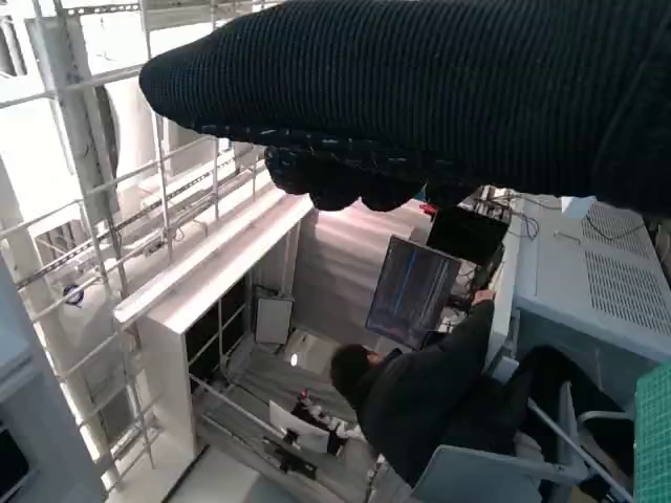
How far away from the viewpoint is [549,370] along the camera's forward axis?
1.147 meters

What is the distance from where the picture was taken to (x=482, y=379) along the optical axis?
1.122 meters

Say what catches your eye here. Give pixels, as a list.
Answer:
- screen (410, 294)

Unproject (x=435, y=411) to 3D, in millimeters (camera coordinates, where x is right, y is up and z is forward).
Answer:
(268, -428, 1114)

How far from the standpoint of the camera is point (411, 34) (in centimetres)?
6.3

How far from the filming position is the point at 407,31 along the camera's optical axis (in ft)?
0.208

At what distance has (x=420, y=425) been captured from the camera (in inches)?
44.32

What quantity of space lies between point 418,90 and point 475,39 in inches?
0.40

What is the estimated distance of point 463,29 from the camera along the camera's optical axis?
6.1 cm

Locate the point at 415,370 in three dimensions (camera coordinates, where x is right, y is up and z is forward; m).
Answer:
(0.220, -0.326, 1.141)

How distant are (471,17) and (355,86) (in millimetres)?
19

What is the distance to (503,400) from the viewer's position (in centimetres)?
107.7

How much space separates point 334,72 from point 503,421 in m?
1.163

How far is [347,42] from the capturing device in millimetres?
66
